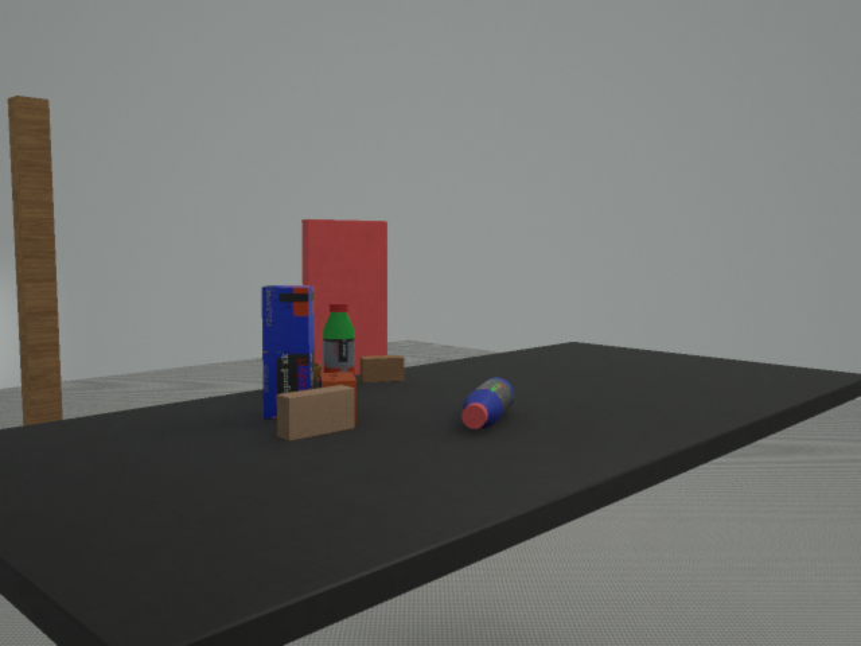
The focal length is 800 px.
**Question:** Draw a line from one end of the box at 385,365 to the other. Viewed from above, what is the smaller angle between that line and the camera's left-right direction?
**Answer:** 17°

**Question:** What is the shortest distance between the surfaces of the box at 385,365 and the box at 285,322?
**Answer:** 24.1 cm

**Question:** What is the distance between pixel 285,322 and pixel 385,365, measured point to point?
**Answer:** 32.5 cm

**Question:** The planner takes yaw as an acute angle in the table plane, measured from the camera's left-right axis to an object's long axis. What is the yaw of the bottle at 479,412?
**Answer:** 74°

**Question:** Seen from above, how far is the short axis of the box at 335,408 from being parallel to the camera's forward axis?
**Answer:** 43°

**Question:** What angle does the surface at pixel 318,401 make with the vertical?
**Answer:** 1°

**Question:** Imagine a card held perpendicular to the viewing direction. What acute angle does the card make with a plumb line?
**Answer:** 6°

